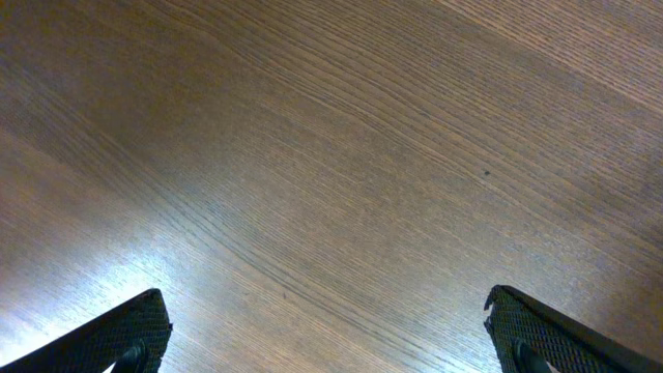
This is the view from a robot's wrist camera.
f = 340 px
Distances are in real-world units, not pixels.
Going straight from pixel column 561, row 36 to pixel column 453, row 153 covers 11.1 cm.
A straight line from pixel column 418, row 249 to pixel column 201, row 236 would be 20.1 cm long.
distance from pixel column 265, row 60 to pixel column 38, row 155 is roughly 26.4 cm
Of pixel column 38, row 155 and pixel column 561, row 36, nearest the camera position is pixel column 561, row 36.
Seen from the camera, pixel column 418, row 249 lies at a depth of 28.3 cm.
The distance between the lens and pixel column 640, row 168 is 24.3 cm.
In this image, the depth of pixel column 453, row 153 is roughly 26.6 cm.
